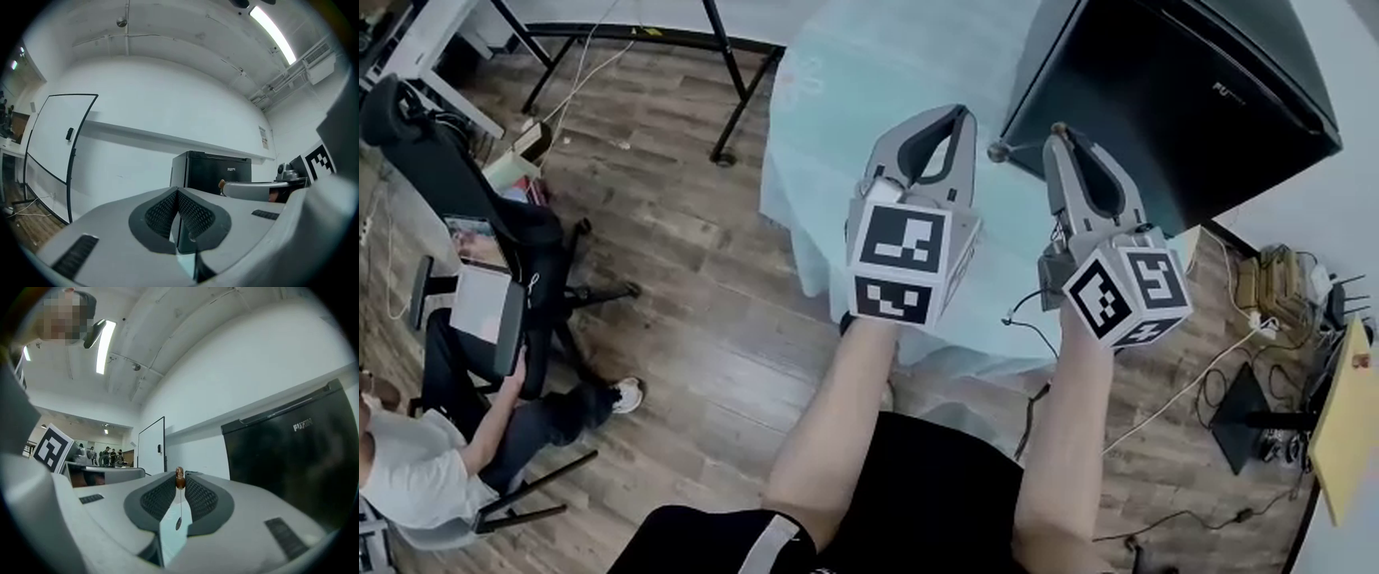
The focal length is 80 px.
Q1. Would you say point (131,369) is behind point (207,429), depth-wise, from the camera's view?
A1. Yes.

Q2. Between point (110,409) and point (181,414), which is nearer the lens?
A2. Point (181,414).

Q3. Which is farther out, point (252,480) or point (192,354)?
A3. Point (192,354).

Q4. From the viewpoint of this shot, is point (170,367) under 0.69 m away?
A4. No.

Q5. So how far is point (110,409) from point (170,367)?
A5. 2.27 m.

